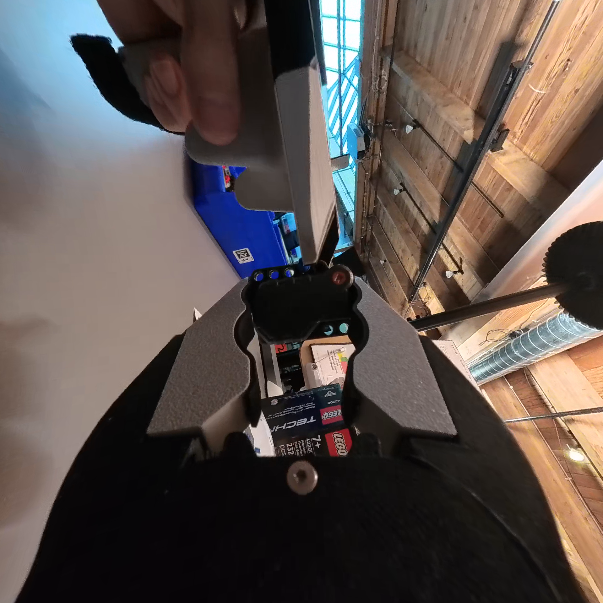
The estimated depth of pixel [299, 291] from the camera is 11.9 cm.
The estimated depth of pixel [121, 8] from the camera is 10.5 cm.
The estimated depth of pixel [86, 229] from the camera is 16.4 cm.
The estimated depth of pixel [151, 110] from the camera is 12.7 cm.
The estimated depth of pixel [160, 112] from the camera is 12.3 cm.
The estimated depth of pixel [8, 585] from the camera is 8.6 cm.
